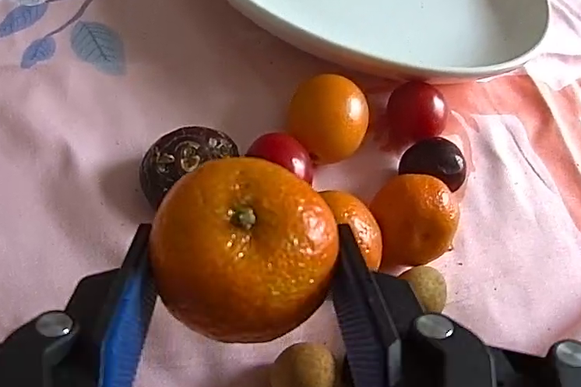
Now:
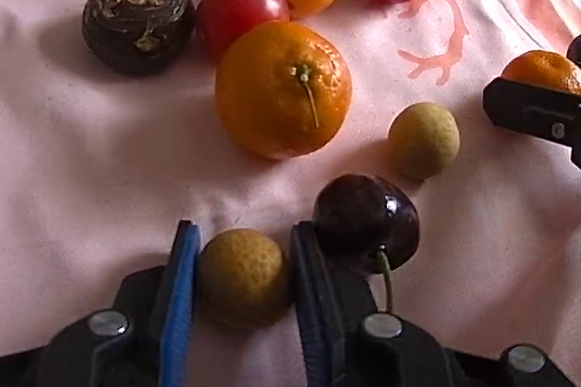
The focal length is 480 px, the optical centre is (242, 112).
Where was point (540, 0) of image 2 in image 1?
[549, 126]
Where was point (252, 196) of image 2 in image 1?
hidden
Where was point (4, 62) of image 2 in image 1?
[63, 193]
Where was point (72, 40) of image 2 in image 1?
[123, 177]
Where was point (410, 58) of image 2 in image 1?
hidden
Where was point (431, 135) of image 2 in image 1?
[419, 291]
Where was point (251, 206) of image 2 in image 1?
hidden
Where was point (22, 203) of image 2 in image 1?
hidden
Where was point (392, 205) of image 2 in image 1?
hidden
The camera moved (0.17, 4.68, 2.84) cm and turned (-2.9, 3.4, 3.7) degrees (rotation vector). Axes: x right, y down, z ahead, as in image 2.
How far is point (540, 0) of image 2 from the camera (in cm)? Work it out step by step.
Same point in image 1: (549, 126)
Lens distortion: too large to triangulate
Depth by eye ≈ 22.6 cm
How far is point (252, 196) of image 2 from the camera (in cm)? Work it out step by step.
Same point in image 1: hidden, so can't triangulate
Depth by eye ≈ 13.9 cm
